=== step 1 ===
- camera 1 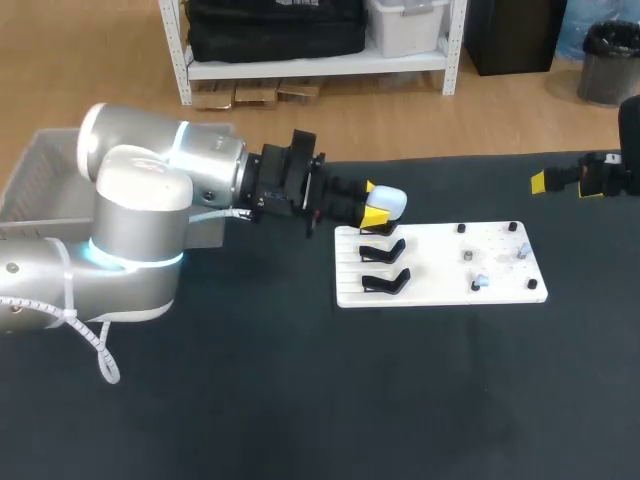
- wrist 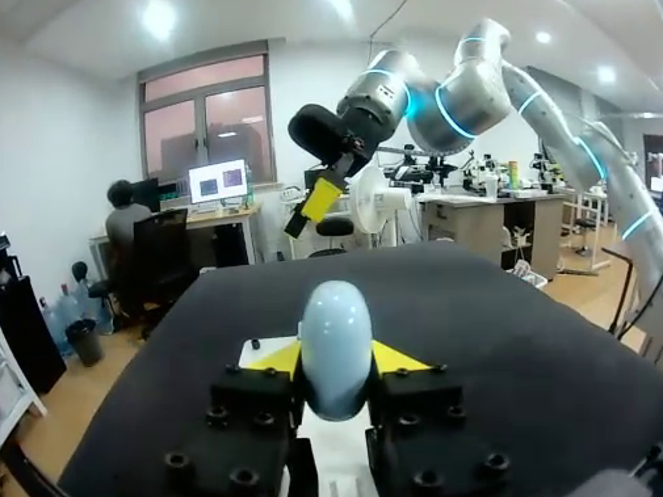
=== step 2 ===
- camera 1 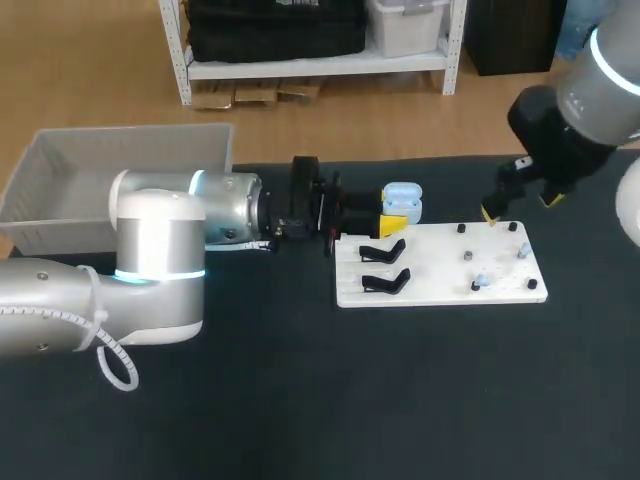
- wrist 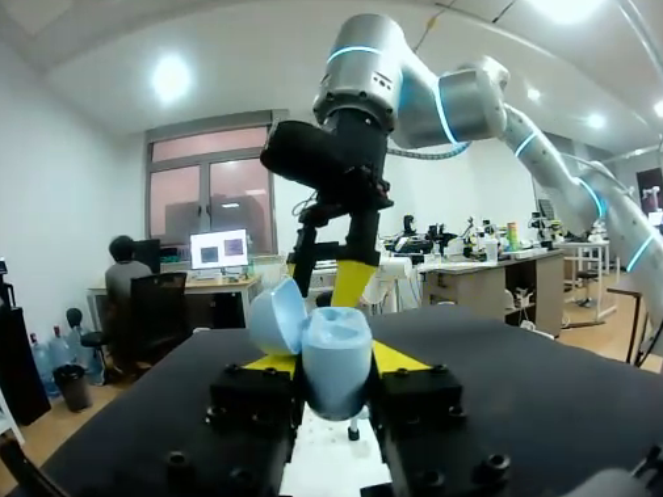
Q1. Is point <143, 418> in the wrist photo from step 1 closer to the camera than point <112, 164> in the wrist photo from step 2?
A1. yep

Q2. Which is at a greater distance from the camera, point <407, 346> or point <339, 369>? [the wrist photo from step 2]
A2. point <407, 346>

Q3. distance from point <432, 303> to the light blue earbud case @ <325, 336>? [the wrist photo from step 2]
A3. 1.898m

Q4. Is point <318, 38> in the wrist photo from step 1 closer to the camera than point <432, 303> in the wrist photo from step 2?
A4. nope

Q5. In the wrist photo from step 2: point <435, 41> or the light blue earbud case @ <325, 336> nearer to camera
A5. the light blue earbud case @ <325, 336>

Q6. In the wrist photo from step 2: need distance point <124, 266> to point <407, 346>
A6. 1.874m

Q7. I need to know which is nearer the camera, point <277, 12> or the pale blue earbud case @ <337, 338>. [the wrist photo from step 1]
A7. the pale blue earbud case @ <337, 338>

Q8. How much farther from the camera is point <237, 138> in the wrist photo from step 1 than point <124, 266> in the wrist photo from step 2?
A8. 1.151m

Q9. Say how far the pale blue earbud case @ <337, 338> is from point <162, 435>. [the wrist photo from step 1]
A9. 0.254m

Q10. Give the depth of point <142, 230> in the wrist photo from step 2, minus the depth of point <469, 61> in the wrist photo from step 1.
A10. 2.474m

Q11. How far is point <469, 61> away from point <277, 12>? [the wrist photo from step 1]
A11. 2.407m

